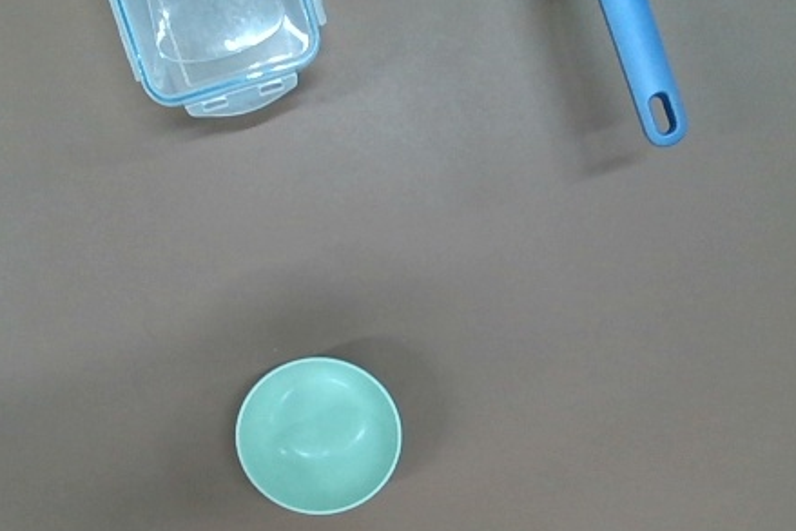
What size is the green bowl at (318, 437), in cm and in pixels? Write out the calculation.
True size ≈ 13.8 cm
Opposite edges: (236, 436), (401, 436)
Size in pixels = 401 - 236 = 165 px
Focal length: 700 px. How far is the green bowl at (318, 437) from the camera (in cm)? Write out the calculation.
Depth = focal length * true size / size in pixels = 700 * 13.8 / 165 = 58.5 cm
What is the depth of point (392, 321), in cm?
60.0
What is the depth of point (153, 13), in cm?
49.2
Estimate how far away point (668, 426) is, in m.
0.63
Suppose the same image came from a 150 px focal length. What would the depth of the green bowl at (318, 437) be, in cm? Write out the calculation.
Depth = focal length * true size / size in pixels = 150 * 13.8 / 165 = 12.5 cm
